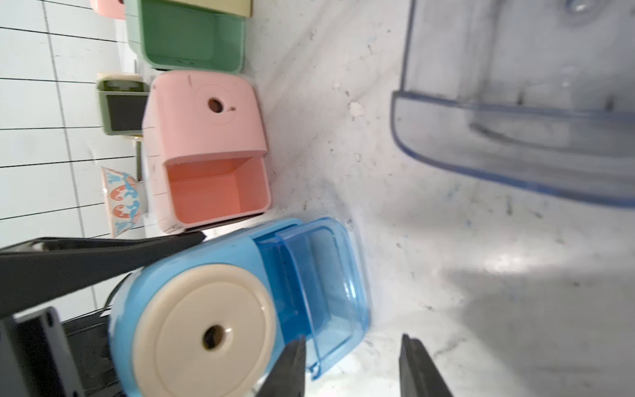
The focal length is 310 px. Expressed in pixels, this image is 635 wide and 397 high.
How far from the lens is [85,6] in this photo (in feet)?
2.072

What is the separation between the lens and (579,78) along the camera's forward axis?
0.208 feet

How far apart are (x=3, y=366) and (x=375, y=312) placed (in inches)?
5.52

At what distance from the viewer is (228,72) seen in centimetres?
19.9

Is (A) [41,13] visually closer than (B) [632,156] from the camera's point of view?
No

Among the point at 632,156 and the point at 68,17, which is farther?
the point at 68,17

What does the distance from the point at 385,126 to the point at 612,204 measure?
7.1cm

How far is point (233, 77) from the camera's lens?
184 millimetres

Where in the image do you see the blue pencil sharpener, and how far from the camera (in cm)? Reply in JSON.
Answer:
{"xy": [190, 334], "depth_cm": 12.1}

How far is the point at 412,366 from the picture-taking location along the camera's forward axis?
0.081 metres

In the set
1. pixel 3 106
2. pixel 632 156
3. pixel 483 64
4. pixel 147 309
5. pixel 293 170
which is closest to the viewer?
pixel 632 156

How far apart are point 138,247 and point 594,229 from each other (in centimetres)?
16.9

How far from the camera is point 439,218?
102 mm

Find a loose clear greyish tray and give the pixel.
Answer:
(586, 93)

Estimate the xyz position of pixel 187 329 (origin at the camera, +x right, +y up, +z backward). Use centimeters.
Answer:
(-4.5, -4.3, -12.0)

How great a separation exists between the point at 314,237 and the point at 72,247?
0.117 metres

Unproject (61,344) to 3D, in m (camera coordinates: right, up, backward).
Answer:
(-0.119, -0.063, -0.165)

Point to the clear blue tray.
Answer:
(320,285)

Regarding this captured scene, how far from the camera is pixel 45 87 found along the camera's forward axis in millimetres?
613

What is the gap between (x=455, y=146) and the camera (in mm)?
92
